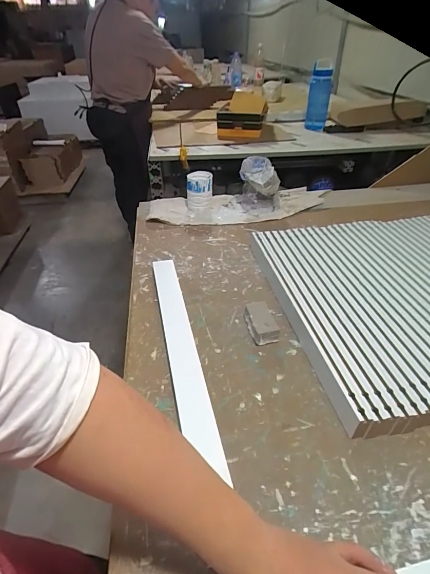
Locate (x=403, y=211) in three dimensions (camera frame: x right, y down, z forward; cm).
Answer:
(52.0, -20.9, 90.9)

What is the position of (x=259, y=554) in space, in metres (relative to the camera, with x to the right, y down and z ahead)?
(0.034, 0.201, 0.248)

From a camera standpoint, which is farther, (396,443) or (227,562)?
(396,443)

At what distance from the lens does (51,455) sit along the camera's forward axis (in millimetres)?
198

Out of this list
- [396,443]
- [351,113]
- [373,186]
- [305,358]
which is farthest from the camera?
[351,113]

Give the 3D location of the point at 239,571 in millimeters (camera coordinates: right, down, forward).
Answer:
(18, 208, 241)

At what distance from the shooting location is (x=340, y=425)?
0.394m

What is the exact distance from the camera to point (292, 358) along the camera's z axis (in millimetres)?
474

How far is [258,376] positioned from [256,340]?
2.24 inches

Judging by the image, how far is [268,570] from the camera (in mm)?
244

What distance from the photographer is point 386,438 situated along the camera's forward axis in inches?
15.03

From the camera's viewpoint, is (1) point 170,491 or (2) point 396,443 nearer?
(1) point 170,491

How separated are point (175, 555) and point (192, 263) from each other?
0.476m

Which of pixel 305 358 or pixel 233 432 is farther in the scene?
pixel 305 358

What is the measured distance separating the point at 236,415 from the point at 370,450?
0.507ft

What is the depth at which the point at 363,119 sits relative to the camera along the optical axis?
1.489 m

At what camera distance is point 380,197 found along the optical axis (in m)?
0.925

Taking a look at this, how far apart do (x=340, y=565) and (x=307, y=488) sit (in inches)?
3.08

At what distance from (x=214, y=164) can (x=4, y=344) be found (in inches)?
54.74

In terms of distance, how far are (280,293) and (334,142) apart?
1117 mm

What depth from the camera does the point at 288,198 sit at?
2.981ft

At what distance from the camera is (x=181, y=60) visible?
1896mm

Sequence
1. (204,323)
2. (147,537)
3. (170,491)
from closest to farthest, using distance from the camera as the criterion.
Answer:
1. (170,491)
2. (147,537)
3. (204,323)
